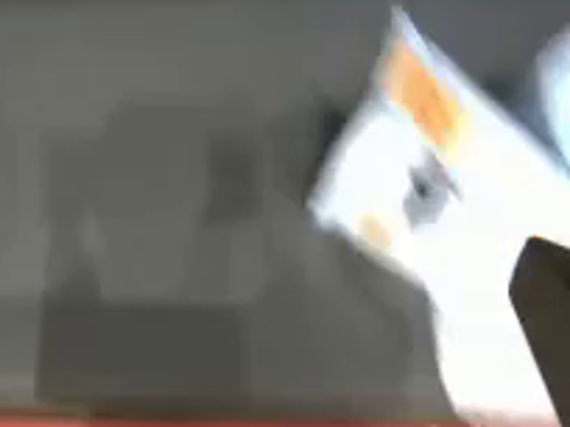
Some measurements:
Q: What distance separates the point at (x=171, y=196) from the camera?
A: Measured from the camera, the point at (x=171, y=196) is 27.3 centimeters away.
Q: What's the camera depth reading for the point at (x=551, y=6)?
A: The distance between the lens and the point at (x=551, y=6) is 30.7 centimeters.
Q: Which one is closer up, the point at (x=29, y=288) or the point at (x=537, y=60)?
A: Out of the point at (x=29, y=288) and the point at (x=537, y=60), closest to the camera is the point at (x=29, y=288).
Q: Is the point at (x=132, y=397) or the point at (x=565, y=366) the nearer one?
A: Of the point at (x=565, y=366) and the point at (x=132, y=397), the one nearer the lens is the point at (x=565, y=366).
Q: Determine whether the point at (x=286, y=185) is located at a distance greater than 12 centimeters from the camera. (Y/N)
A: Y
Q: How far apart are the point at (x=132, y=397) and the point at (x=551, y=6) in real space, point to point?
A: The 3D distance between the point at (x=132, y=397) and the point at (x=551, y=6) comes to 17.5 centimeters.
